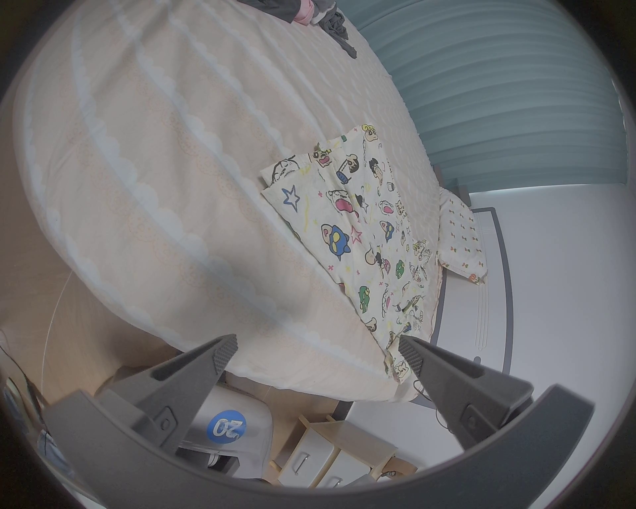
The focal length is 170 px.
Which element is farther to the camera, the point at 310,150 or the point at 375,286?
the point at 375,286

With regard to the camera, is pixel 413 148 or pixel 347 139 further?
pixel 413 148

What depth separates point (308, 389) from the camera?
0.217 metres

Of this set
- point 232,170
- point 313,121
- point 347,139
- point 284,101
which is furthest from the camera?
point 347,139

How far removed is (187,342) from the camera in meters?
0.117

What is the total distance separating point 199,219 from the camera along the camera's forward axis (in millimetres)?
125

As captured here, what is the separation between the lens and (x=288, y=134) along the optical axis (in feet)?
0.626

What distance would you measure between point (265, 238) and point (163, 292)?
0.339 ft

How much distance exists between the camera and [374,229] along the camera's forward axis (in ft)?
1.040

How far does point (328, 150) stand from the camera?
221 millimetres

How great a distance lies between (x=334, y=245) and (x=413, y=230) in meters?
0.413

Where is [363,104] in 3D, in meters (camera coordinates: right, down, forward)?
(0.122, -0.390, 0.350)

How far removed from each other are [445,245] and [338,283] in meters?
0.909

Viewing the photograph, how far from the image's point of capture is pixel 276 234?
0.579ft

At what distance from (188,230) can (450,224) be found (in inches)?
47.77

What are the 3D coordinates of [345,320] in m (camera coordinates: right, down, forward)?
(0.045, 0.102, 0.255)

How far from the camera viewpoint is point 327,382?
0.762 ft

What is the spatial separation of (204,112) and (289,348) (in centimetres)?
26.8

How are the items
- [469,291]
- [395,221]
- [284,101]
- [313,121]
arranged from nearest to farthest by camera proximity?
[284,101] → [313,121] → [395,221] → [469,291]

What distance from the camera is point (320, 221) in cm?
20.8

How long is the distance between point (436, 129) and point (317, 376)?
5.672ft

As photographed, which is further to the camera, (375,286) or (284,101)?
(375,286)

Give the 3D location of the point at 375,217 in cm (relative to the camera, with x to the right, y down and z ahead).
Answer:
(11.6, -7.4, 32.8)
